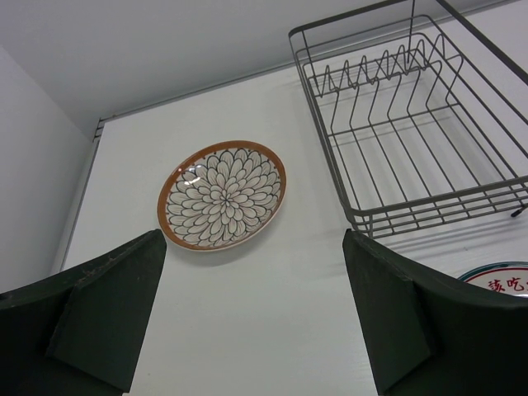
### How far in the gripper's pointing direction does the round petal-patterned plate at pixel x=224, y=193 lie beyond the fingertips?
Roughly 26cm ahead of the tips.

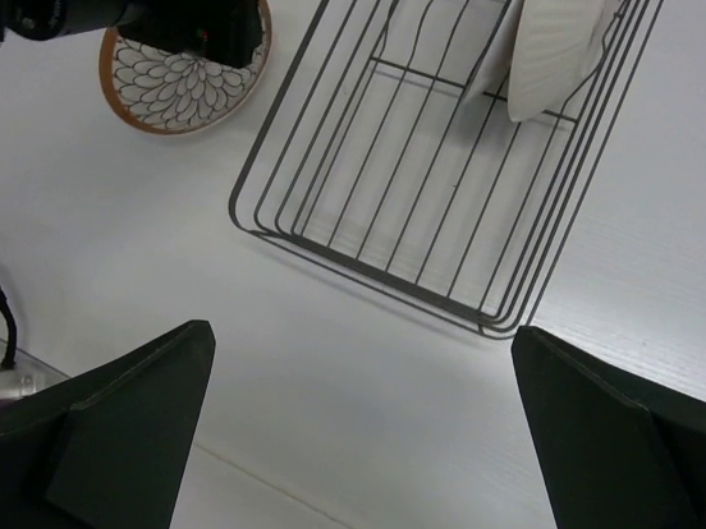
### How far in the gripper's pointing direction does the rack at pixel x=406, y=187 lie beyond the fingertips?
Roughly 29cm ahead of the tips.

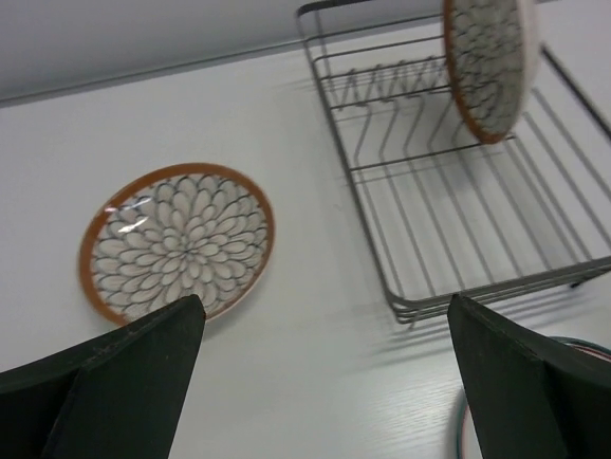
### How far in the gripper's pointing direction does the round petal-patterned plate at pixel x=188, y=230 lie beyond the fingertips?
Roughly 24cm ahead of the tips.

